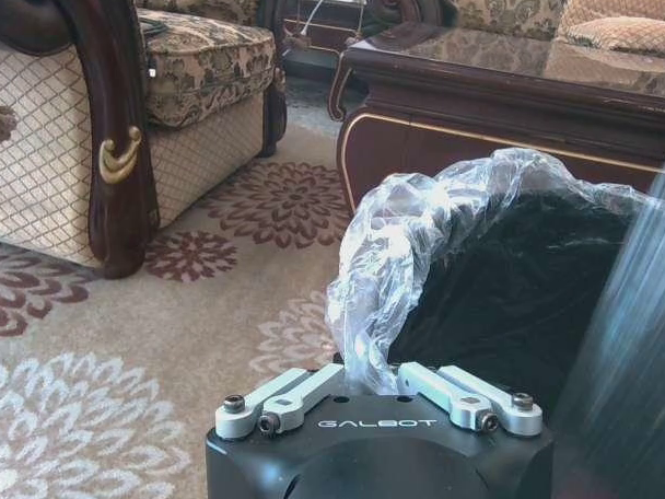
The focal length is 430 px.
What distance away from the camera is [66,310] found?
2.738 feet

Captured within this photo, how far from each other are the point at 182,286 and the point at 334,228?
0.46 meters

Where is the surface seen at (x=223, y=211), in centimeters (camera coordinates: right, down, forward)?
(-30.7, -10.6, 122.5)

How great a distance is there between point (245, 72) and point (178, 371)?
0.76m

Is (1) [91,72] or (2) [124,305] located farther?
(2) [124,305]

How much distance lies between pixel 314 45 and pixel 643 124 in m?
1.57

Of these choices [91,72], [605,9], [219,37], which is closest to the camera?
[91,72]

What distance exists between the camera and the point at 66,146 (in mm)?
762

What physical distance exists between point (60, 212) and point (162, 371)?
354 mm

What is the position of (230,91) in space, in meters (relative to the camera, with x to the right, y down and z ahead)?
(-0.252, -0.388, 1.071)

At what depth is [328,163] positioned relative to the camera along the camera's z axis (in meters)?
1.62

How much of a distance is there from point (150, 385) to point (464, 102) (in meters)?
0.68

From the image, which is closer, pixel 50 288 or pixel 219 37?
pixel 50 288

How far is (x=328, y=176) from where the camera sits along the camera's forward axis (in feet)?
4.96

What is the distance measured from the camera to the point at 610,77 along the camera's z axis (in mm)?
739

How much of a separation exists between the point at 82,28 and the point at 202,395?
2.008ft

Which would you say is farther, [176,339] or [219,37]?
[219,37]

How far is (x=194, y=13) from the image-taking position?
1.27m

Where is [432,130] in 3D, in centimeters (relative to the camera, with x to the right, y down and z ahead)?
(16.6, -19.7, 71.6)

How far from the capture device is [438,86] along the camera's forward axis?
26.28 inches

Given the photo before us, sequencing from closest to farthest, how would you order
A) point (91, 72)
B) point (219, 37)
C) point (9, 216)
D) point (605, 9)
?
1. point (91, 72)
2. point (9, 216)
3. point (219, 37)
4. point (605, 9)

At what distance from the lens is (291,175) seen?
1483 millimetres

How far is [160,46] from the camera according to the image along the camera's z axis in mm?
865
